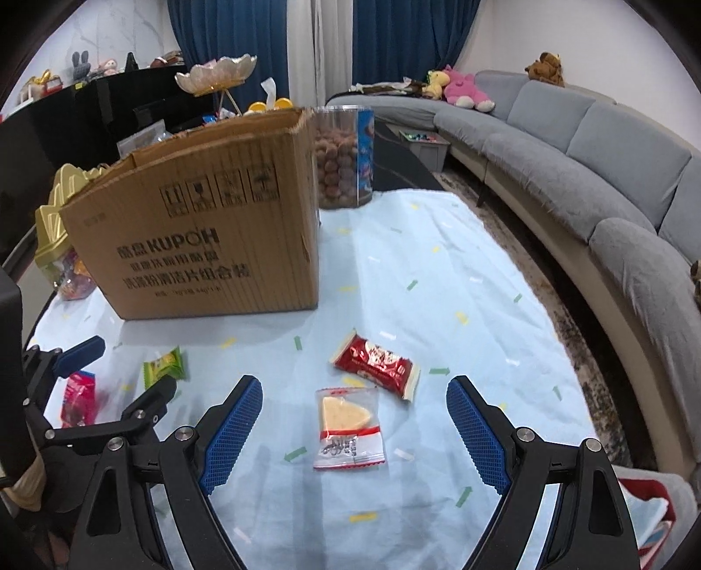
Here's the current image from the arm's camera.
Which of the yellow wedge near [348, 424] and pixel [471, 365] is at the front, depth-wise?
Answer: the yellow wedge near [348, 424]
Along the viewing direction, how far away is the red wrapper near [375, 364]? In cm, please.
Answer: 17.8 cm
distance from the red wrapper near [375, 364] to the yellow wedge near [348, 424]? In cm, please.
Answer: 4.4 cm
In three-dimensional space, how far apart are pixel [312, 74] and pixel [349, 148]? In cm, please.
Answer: 233.5 cm
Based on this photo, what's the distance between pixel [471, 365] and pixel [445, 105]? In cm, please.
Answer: 212.5 cm
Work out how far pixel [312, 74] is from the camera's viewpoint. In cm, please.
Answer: 172.8 cm
